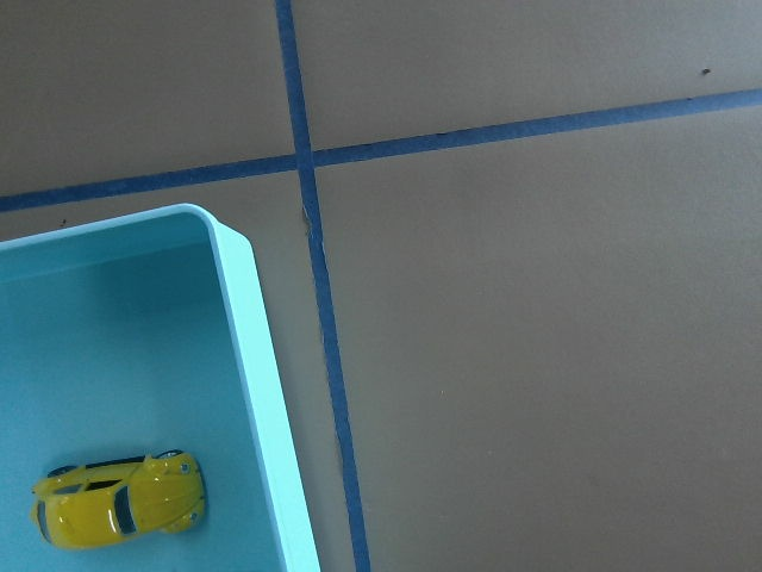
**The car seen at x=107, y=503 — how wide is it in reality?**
Maybe 5.2 centimetres.

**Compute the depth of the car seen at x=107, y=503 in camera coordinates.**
The camera is 33.1 centimetres from the car seen at x=107, y=503.

